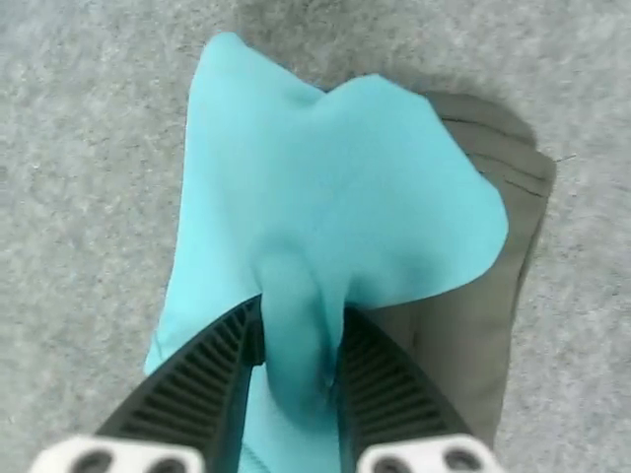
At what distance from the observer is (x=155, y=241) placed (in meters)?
0.251

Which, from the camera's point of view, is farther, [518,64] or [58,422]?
[58,422]

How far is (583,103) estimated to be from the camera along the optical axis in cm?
22.1

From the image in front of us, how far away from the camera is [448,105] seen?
22.2cm

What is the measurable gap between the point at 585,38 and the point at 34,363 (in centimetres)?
34.9

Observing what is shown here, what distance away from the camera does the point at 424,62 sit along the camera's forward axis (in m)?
0.229

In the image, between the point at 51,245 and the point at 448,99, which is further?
the point at 51,245

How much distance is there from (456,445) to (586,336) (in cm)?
18.1

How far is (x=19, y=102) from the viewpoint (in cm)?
26.0

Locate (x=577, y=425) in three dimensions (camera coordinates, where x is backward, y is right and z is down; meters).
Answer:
(-0.223, 0.127, 0.094)

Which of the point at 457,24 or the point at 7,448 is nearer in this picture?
the point at 457,24

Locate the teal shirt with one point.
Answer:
(326, 178)

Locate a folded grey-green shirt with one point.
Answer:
(498, 256)

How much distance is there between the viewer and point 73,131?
256 millimetres

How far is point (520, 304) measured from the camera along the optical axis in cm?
22.5

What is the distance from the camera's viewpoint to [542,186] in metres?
0.214

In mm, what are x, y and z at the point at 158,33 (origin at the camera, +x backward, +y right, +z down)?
(-248, -93, -113)

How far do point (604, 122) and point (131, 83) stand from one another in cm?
25.0
